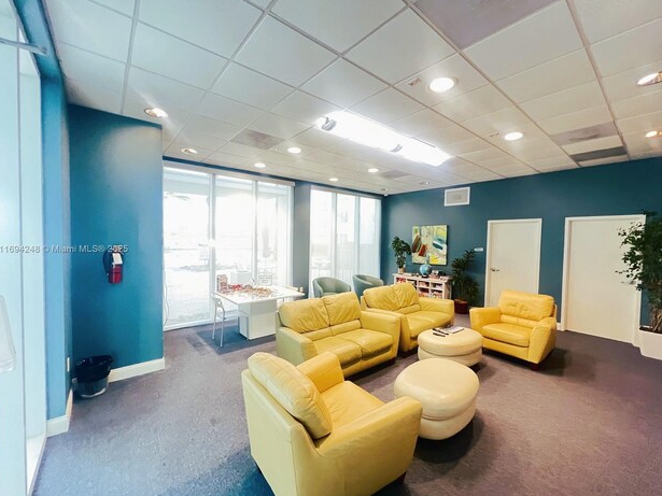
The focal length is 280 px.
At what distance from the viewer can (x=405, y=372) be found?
2.37 meters

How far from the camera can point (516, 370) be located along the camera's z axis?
329 cm

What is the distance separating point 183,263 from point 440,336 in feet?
13.9

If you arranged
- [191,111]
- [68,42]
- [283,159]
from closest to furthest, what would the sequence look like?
[68,42]
[191,111]
[283,159]

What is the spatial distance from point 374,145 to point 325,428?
10.5 feet

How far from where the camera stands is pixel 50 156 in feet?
7.20

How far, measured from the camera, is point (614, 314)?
436 centimetres

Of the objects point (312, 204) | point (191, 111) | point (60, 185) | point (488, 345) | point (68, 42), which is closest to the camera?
point (68, 42)

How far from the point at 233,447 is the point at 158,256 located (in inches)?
85.3

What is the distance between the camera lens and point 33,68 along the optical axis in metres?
1.98

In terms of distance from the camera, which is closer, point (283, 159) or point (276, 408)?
point (276, 408)

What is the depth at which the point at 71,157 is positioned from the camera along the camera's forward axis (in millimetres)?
2715

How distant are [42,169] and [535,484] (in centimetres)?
405

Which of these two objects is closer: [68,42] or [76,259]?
[68,42]

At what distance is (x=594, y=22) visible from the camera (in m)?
1.57

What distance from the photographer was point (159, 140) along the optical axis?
10.3ft

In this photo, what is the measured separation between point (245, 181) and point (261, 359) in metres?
4.39

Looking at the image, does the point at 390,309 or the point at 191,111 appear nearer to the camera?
the point at 191,111

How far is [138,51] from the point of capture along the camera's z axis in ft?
6.18

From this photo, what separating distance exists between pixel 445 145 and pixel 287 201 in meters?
3.41

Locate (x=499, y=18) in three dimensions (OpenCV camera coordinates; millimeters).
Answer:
(950, -1287, 1561)

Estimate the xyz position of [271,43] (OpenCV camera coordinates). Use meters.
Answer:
(-0.38, -1.31, 1.80)

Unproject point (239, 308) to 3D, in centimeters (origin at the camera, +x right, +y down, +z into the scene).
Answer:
(-141, 93, 432)
